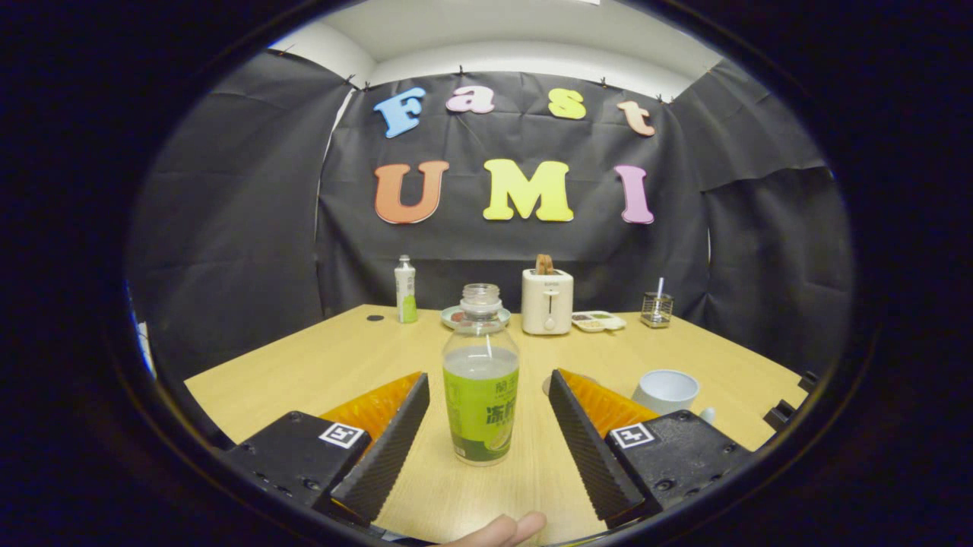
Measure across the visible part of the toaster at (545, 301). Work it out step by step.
Real span ≈ 12.3 cm
Opposite edges: (521, 301), (572, 301)
Apparent span = 572 - 521 = 51 px
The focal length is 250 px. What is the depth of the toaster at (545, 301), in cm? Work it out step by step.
Distance from the camera = focal length × real span / apparent span = 250 × 12.3 / 51 = 60.3 cm
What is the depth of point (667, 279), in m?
0.83
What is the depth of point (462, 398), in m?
0.15
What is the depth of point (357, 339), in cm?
48.9
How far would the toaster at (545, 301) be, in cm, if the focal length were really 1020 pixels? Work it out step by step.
Distance from the camera = focal length × real span / apparent span = 1020 × 12.3 / 51 = 246.0 cm
